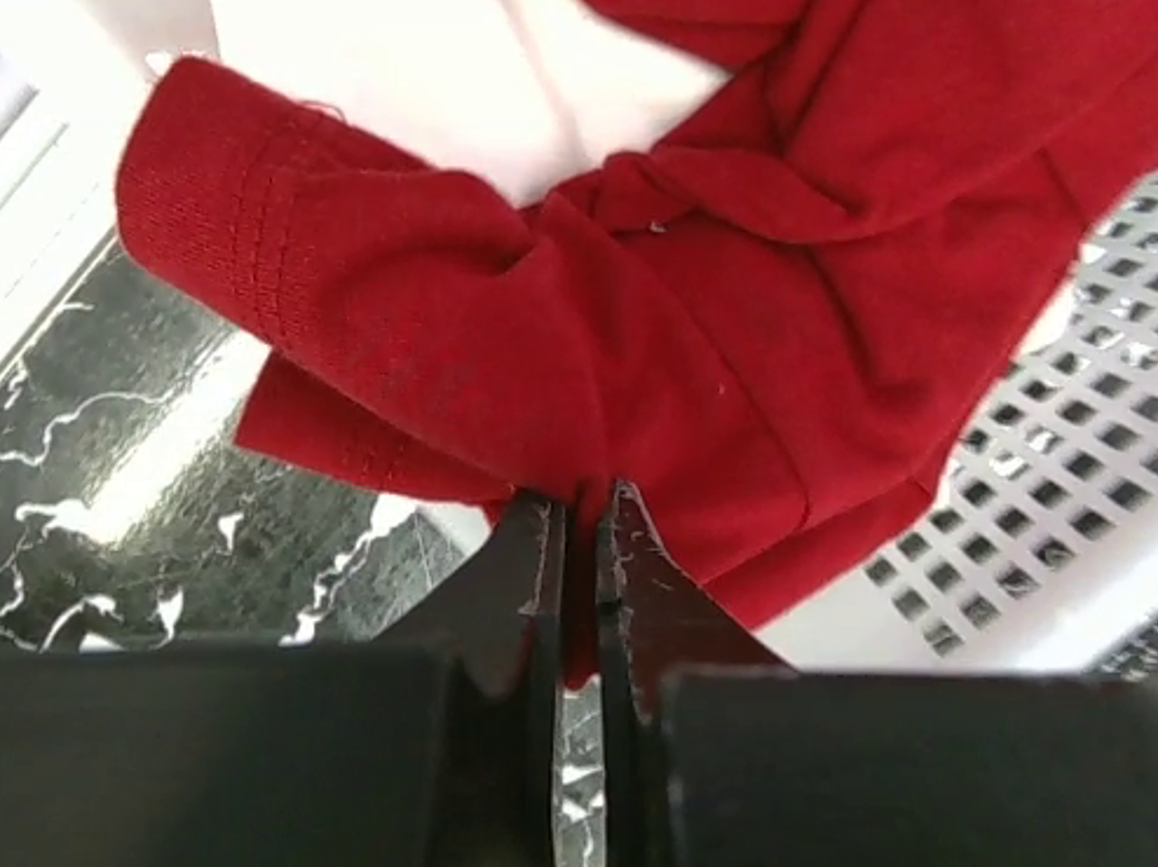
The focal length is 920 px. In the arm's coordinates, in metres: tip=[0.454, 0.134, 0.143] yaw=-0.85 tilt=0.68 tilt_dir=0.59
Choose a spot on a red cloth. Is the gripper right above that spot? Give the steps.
Red cloth: at (973, 24)
Where the gripper would land: (587, 509)
Error right in the picture ≈ 0.072 m
Error up in the picture ≈ 0.082 m
Picture right, in the arm's axes = (cos(yaw), sin(yaw)) = (cos(-0.85), sin(-0.85)) = (0.660, -0.751)
Picture up, in the arm's axes = (-sin(yaw), cos(yaw)) = (0.751, 0.660)
Move = error right × picture right + error up × picture up = 0.072 × (0.660, -0.751) + 0.082 × (0.751, 0.660) = (0.109, 0.000) m
Goal = tip + move = (0.454, 0.134) + (0.109, 0.000) = (0.563, 0.134) m
Length of the move = √(0.109² + 0.000²) = 0.109 m
Lined up (within 0.02 m)? 0.109 ≥ 0.02, so no
